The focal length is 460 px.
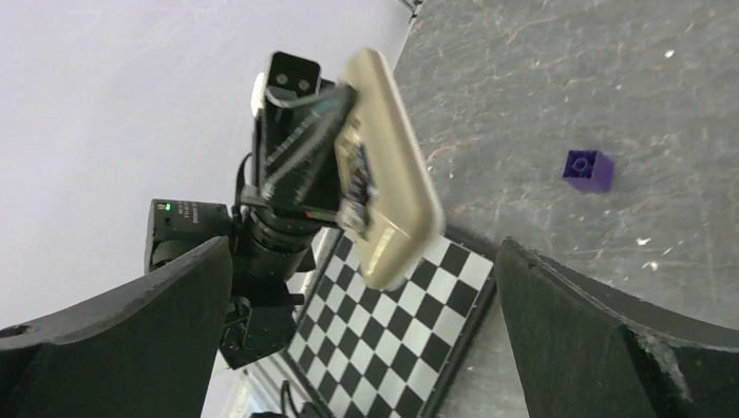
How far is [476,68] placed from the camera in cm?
67.4

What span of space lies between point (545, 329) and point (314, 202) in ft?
0.597

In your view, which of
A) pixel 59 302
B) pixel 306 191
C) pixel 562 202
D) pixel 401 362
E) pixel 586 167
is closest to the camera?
pixel 306 191

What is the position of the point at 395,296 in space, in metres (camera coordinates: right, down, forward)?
(0.035, 0.117, 0.618)

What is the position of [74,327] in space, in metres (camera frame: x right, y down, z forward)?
(-0.050, 0.020, 0.076)

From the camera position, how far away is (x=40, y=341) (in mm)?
67

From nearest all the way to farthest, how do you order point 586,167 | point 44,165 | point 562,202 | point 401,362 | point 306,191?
point 306,191, point 586,167, point 562,202, point 401,362, point 44,165

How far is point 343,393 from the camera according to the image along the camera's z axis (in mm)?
630

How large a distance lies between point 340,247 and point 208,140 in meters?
0.278

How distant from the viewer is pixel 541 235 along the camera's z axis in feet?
1.672

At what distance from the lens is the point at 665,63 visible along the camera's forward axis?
46.6cm

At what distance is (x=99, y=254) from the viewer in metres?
0.687

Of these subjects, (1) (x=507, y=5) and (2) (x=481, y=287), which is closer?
(2) (x=481, y=287)

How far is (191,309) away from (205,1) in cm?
71.0

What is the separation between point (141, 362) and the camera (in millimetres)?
90

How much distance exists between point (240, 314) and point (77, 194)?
0.444 m

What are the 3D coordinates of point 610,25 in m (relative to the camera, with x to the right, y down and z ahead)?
(0.284, -0.216, 0.528)

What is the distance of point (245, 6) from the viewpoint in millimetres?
733

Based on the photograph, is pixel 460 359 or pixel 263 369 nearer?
pixel 460 359

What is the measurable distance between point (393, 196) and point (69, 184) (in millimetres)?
642

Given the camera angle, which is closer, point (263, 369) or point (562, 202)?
point (562, 202)

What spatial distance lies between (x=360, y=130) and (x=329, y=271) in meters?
0.554

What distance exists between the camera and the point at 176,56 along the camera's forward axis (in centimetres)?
69.0
